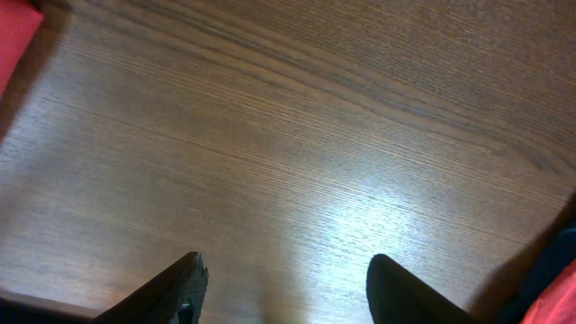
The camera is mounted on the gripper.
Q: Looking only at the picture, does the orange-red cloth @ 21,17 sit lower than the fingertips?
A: No.
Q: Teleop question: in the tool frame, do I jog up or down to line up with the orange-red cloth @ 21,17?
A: The gripper should go up.
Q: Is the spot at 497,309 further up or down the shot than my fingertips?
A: In the shot, the spot at 497,309 appears further down.
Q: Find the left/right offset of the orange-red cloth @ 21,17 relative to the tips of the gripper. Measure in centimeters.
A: Probably 18.4 centimeters to the left.
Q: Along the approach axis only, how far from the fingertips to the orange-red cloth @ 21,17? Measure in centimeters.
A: Close to 15.1 centimeters.
